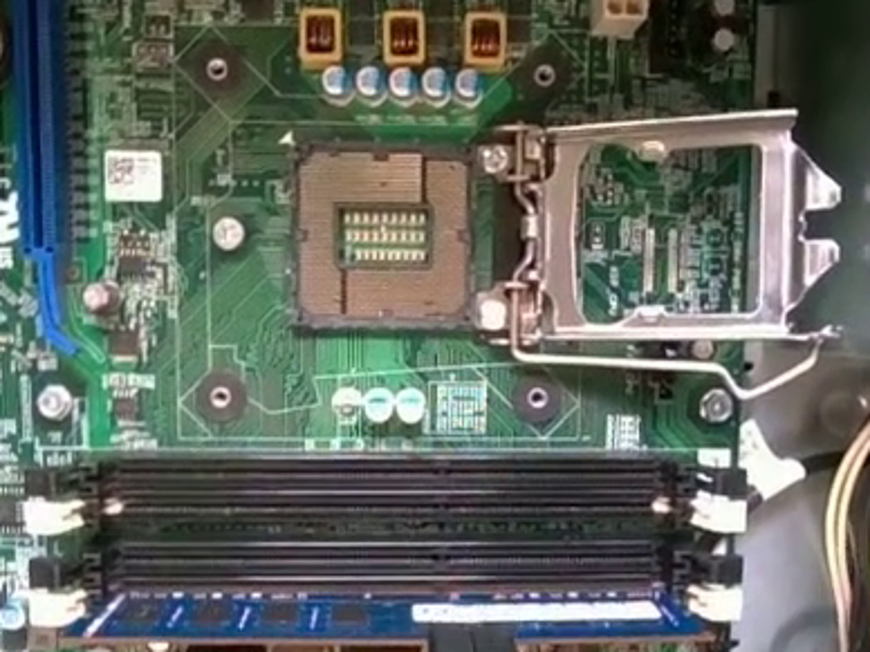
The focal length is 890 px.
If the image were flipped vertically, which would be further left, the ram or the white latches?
the ram
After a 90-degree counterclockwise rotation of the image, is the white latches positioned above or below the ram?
above
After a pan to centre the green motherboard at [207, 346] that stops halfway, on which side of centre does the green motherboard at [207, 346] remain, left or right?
left
